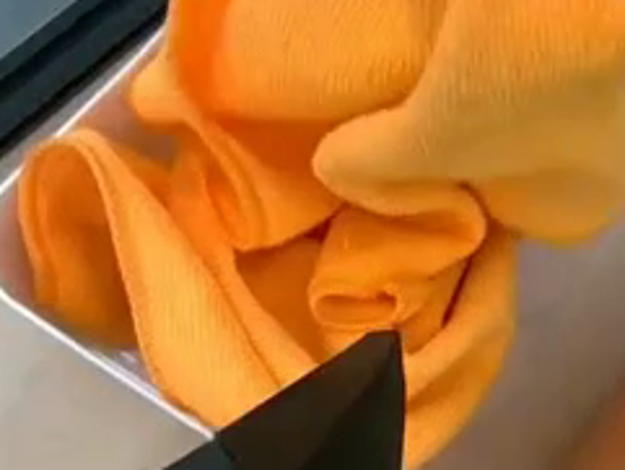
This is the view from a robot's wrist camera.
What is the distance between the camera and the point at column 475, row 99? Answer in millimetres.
About 153 mm.
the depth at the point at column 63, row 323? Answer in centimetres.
About 26.1 cm.
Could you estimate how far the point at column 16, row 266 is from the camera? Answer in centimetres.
About 25.9 cm.
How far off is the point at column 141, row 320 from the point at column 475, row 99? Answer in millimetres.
About 130 mm.
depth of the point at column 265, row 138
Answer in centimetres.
About 22.3 cm.
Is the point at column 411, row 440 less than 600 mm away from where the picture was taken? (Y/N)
Y.
